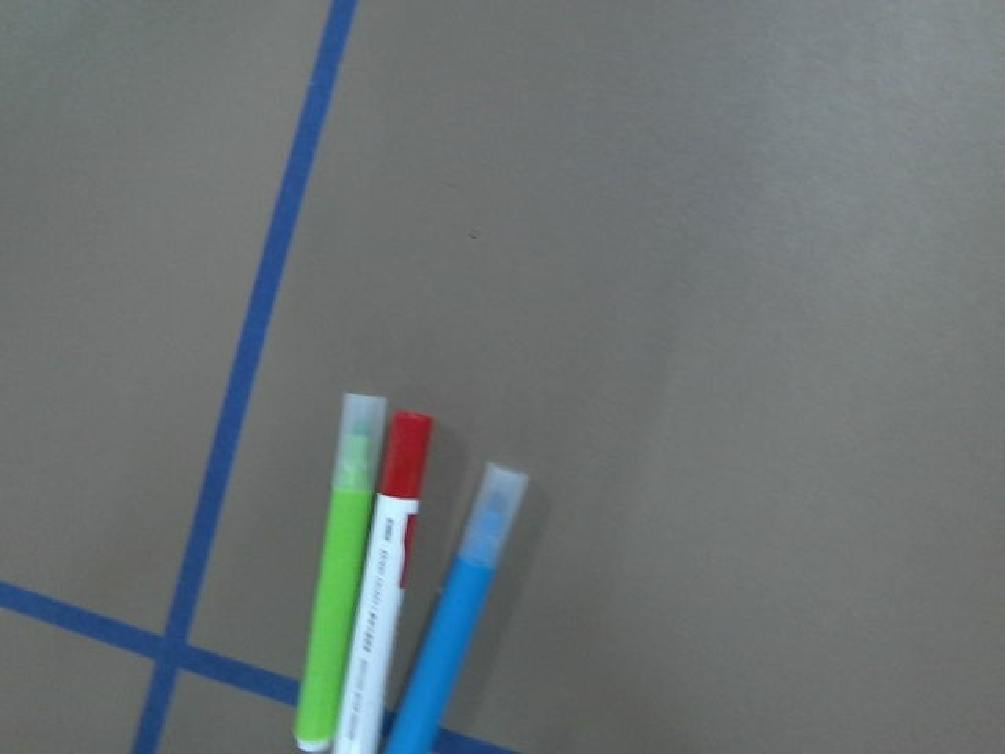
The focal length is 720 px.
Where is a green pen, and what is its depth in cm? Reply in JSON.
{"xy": [354, 478], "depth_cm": 26.9}
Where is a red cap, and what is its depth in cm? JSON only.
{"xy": [410, 428], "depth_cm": 26.4}
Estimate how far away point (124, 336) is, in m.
0.290
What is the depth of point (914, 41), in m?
0.259
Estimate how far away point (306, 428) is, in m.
0.281
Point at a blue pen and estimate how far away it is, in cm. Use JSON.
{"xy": [500, 494], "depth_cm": 26.2}
